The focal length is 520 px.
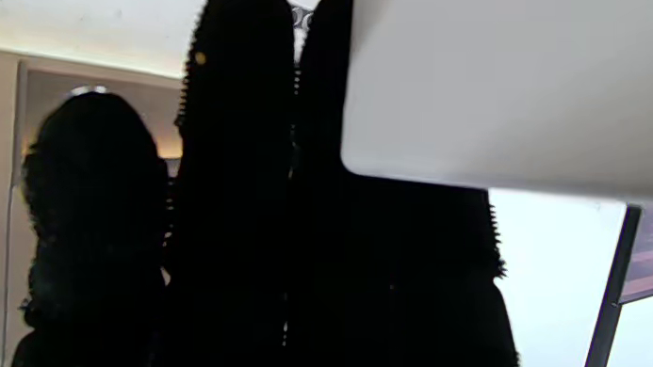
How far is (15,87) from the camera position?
55.5 centimetres

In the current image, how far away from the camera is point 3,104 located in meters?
0.548

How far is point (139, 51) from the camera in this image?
655 millimetres

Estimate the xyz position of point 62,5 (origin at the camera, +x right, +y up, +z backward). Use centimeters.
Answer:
(-29.8, 20.2, -56.7)

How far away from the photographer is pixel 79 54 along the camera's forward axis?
0.599 metres

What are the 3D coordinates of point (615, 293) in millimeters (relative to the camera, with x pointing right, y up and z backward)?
(402, -150, -723)

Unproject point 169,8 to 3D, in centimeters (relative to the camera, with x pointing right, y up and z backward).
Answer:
(-20.8, 23.2, -66.6)

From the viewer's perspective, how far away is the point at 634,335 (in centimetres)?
193.6

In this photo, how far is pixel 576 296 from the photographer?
188.3 cm

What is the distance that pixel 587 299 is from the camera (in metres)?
1.882

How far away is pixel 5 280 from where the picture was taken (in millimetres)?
587

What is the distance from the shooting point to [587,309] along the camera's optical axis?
74.17 inches
